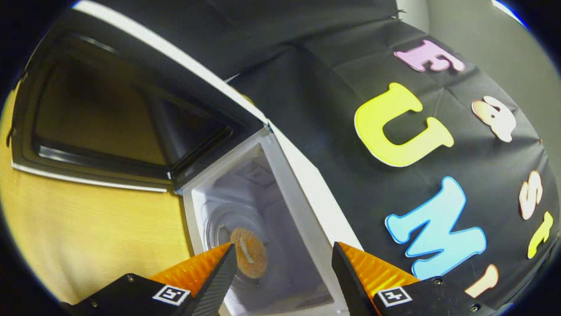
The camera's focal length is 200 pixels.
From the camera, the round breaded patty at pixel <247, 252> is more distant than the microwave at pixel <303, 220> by 0.099m.
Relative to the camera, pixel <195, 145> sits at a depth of 0.298m.
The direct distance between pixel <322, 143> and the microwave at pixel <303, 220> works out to 0.541m.
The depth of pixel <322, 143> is 0.723m.
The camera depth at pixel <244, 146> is 0.321m.
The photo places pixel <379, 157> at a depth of 0.608m.
